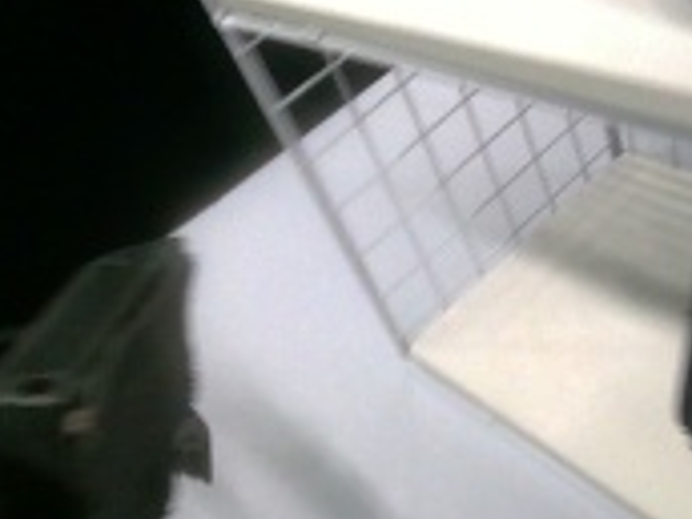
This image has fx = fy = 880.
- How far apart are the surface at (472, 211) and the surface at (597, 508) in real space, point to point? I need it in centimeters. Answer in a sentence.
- In the real scene, the surface at (472, 211) and the surface at (597, 508) are separated by 19.3 cm, point to point.
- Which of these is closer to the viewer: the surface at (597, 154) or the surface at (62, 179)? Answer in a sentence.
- When the surface at (597, 154) and the surface at (62, 179) are compared by distance to the camera, the closer is the surface at (597, 154).
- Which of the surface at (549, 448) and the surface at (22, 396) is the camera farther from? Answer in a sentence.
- Between the surface at (549, 448) and the surface at (22, 396), the object deeper in the scene is the surface at (549, 448).
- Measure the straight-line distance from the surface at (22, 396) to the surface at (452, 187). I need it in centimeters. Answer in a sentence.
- From the surface at (22, 396) to the surface at (452, 187) it is 43.6 cm.
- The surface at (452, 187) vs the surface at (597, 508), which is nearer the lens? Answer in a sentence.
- When the surface at (452, 187) and the surface at (597, 508) are compared by distance to the camera, the closer is the surface at (597, 508).
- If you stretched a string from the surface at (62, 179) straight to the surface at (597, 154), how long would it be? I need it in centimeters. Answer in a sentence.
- As the crow flies, the surface at (62, 179) to the surface at (597, 154) is 67.5 cm.
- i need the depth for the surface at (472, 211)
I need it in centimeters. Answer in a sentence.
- The depth of the surface at (472, 211) is 47.2 cm.
